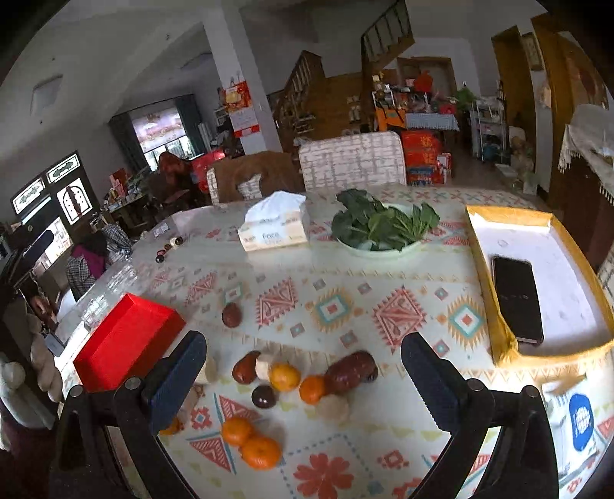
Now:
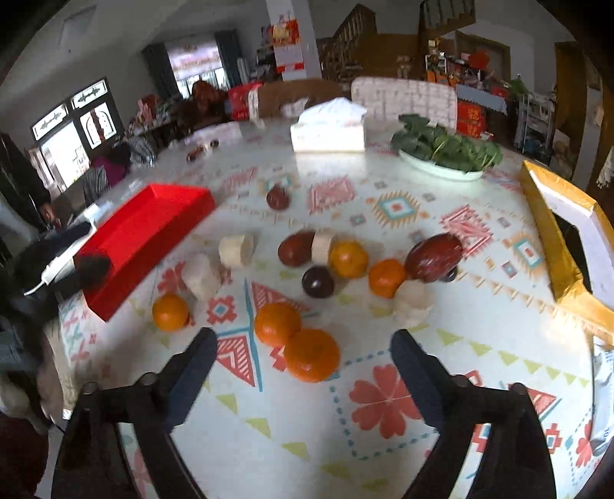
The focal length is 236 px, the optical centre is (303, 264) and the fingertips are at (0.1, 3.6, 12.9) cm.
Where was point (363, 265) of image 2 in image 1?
[294, 382]
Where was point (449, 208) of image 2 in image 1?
[383, 295]
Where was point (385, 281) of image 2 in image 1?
[310, 395]
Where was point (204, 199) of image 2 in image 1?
[173, 319]
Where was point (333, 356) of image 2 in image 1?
[275, 453]
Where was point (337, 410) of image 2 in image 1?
[286, 485]
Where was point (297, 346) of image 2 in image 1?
[248, 449]
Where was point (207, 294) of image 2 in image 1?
[189, 407]
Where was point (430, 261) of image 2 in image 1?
[342, 378]
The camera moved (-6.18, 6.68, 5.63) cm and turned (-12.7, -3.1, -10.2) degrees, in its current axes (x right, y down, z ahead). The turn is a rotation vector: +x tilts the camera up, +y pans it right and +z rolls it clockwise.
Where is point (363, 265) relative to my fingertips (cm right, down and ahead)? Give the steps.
In image 1: (294, 382)
Lens distortion: small
Without the rotation = (294, 382) rotated by (12.7, 3.1, 10.2) degrees = (292, 320)
Parallax in x = 292 - 363 = -71 px
Pixels from centre = 292 - 303 = -11 px
Depth = (focal length * move right - pixels from centre * move ahead) / parallax = (236 * (-6.18) - (-11) * 5.63) / (-71) = (-1458.48 - (-61.93)) / (-71) = -1396.55 / (-71) = 19.7 cm
Right of the camera = (x - centre x) * depth / focal length = (363 - 303) * 19.7 / 236 = 5.0 cm
Down from the camera = (y - centre y) * depth / focal length = (265 - 264) * 19.7 / 236 = 0.1 cm
From the fingertips = (right, down, depth) - fingertips = (5.0, 0.1, 19.7) - (0.1, 3.6, 12.9) = (4.9, -3.5, 6.8) cm
Is that point where the fingertips would close? no
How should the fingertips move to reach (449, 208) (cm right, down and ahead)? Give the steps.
In image 1: (383, 295)
Lens distortion: too large to triangulate
Depth ≈ 25.2 cm
Right of the camera ≈ 18.7 cm
Down from the camera ≈ -7.2 cm
From the fingertips = (right, down, depth) - fingertips = (18.7, -7.2, 25.2) - (0.1, 3.6, 12.9) = (18.6, -10.8, 12.3) cm
Is that point where the fingertips would close? no
